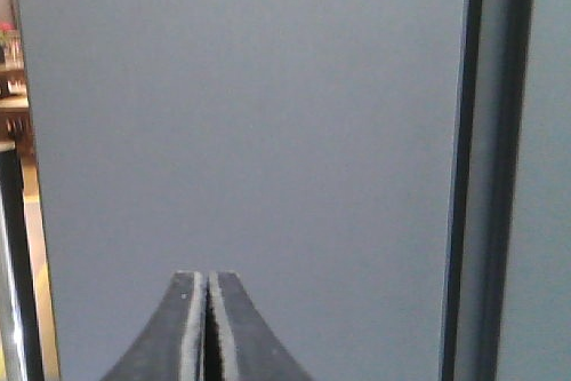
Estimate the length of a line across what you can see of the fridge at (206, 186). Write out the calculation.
Real size ≈ 37.8 cm
Edge pixels: (41, 186), (450, 186)
Size in the image = 450 - 41 = 409 px
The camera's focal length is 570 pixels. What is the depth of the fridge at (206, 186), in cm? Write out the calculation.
Depth = focal length * real size / size in the image = 570 * 37.8 / 409 = 52.7 cm
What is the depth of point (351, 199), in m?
0.54
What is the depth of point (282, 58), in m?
0.51
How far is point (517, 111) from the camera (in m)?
0.47
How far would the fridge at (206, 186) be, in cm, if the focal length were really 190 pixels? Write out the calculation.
Depth = focal length * real size / size in the image = 190 * 37.8 / 409 = 17.6 cm
